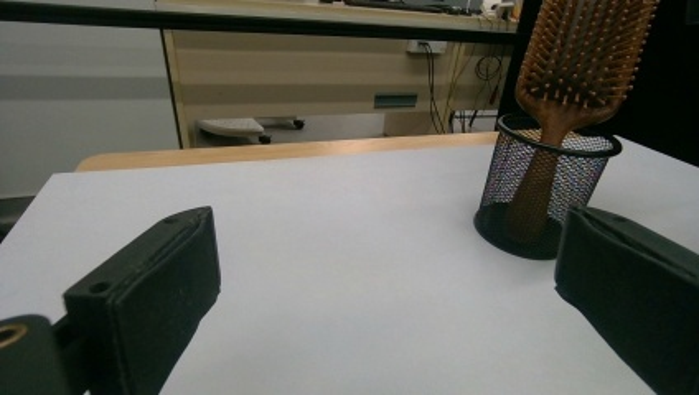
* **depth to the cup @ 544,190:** 268 mm.
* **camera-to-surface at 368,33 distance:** 1103 mm.
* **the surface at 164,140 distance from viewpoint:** 1308 mm.
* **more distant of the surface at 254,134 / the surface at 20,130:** The surface at 254,134.
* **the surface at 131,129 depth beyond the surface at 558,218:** 965 mm.
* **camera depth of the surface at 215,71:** 1283 mm.
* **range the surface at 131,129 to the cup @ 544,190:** 1355 mm.
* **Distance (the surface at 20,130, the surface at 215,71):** 624 mm.
